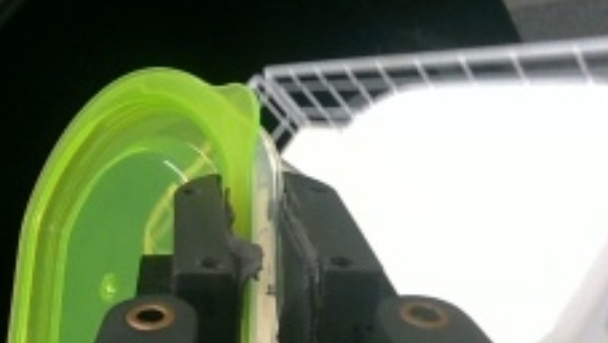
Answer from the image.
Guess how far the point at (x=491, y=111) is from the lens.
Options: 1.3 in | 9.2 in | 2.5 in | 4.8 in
9.2 in

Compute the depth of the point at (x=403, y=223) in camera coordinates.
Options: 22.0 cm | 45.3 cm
22.0 cm

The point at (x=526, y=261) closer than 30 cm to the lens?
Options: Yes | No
Yes

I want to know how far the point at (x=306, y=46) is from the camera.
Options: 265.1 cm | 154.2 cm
154.2 cm

